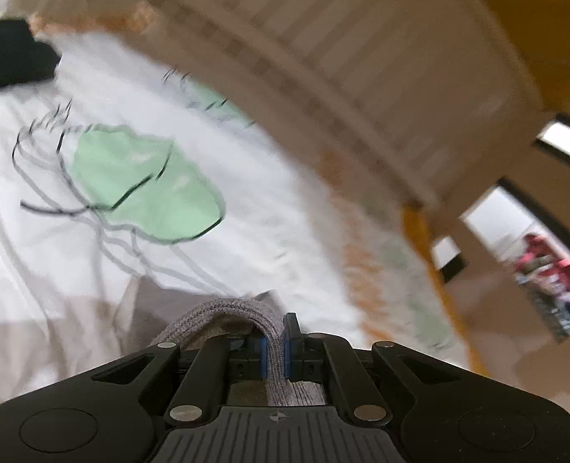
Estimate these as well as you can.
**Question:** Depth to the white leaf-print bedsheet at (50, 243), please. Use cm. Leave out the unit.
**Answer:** 19

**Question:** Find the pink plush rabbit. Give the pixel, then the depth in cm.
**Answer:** Not in the image

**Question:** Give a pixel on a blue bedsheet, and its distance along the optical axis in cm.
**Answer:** Blue bedsheet not visible

